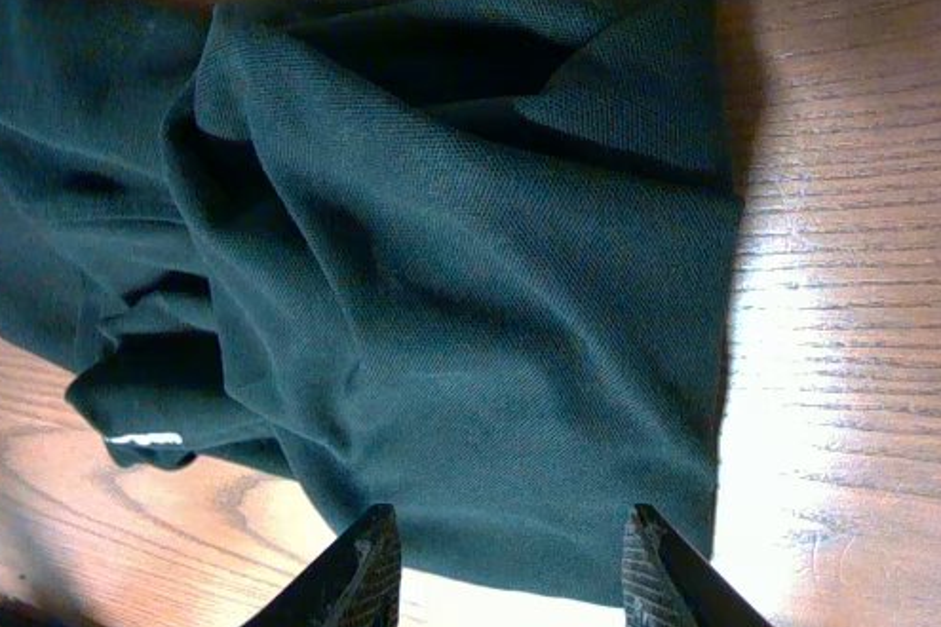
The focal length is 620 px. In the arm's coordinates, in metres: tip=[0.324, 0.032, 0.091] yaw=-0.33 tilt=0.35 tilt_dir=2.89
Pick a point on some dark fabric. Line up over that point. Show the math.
Dark fabric: at (352, 213)
Going straight down, the gripper lands at: (613, 346)
Gap right in the image ≈ -0.069 m
Gap up in the image ≈ 0.029 m
Image right, in the arm's axes = (cos(yaw), sin(yaw)) = (cos(-0.33), sin(-0.33)) = (0.946, -0.324)
Image up, in the arm's axes = (-sin(yaw), cos(yaw)) = (0.324, 0.946)
Move = gap right × image right + gap up × image up = -0.069 × (0.946, -0.324) + 0.029 × (0.324, 0.946) = (-0.056, 0.050) m
Goal = tip + move = (0.324, 0.032) + (-0.056, 0.050) = (0.268, 0.082) m
Distance to move = √((-0.056)² + 0.050²) = 0.075 m
Lined up already (within 0.02 m)? 0.075 ≥ 0.02, so no
